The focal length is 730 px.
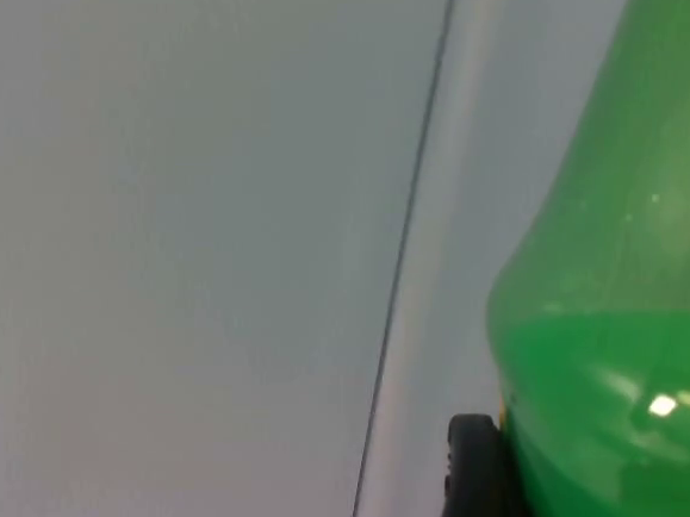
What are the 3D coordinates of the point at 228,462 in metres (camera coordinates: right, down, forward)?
(-0.051, 0.090, 0.321)

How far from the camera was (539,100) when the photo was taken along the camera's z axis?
29.6 centimetres

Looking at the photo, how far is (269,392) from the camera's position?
31.4cm

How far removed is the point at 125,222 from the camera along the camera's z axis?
259mm

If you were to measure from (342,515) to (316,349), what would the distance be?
101 millimetres

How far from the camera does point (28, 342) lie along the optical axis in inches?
10.40

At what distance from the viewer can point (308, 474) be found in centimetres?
34.2

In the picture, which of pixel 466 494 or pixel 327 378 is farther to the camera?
pixel 327 378

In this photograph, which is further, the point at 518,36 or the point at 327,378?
the point at 327,378

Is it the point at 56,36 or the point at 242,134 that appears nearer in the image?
the point at 56,36

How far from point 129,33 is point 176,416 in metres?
0.152

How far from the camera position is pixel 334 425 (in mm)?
336

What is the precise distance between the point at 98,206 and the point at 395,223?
116mm

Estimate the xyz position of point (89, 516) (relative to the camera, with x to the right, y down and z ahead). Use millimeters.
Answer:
(-105, 107, 305)

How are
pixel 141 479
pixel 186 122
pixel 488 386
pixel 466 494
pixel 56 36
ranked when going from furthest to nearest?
pixel 488 386, pixel 141 479, pixel 186 122, pixel 56 36, pixel 466 494

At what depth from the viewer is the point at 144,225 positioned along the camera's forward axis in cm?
26.2

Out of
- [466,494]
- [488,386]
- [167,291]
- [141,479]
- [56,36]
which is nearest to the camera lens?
[466,494]

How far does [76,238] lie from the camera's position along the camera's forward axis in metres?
0.255

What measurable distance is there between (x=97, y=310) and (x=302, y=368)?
90 millimetres

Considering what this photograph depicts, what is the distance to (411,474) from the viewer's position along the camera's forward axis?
1.208ft

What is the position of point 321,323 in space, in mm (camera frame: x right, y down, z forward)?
(-10, 28, 308)

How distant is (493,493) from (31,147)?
201 mm

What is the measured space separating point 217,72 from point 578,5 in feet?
0.464
